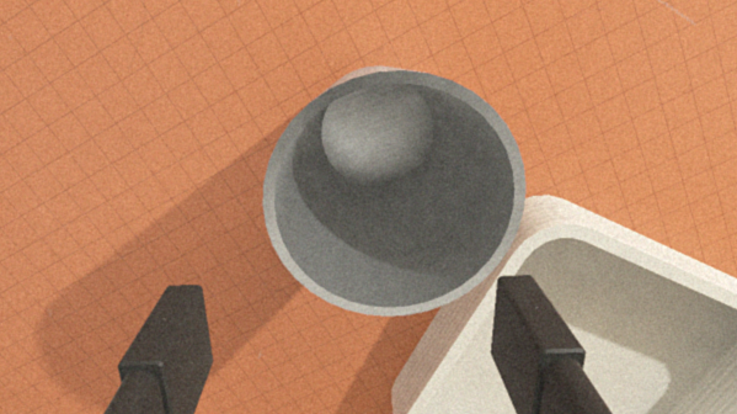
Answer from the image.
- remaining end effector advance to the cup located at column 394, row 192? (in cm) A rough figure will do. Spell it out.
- Nine centimetres.
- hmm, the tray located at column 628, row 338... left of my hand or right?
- Right.
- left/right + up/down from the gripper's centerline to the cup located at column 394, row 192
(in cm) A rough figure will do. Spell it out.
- Right two centimetres and up zero centimetres.
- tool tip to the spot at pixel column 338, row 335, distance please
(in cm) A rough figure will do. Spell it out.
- Thirteen centimetres.
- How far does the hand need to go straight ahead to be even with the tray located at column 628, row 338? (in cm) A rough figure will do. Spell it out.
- Eleven centimetres.
